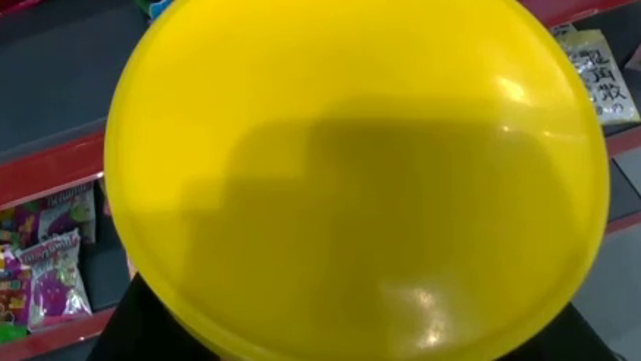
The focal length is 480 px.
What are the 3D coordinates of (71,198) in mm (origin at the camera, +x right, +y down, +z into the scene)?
(-434, 32, 808)

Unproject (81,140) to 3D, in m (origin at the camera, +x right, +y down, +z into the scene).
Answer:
(-0.188, -0.032, 0.366)

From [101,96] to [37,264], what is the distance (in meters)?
0.492

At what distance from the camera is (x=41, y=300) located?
0.720 metres

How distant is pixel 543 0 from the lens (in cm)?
40.1

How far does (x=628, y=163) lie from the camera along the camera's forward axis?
1.194 m

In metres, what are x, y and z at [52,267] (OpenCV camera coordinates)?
(-0.427, 0.139, 0.734)

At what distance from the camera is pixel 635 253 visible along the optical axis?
1119 millimetres

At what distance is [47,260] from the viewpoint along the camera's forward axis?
740 millimetres

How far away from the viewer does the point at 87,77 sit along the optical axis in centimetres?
40.0

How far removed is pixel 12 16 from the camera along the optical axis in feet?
1.497

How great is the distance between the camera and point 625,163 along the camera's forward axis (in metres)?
1.196

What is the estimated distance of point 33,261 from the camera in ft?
2.432

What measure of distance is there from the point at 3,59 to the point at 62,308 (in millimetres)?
437
